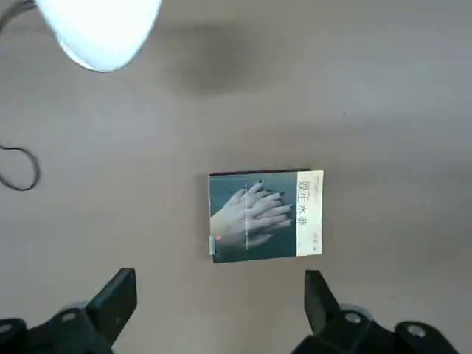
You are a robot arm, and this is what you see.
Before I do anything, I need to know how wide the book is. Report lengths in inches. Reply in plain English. The width across the book works out to 8.3 inches.
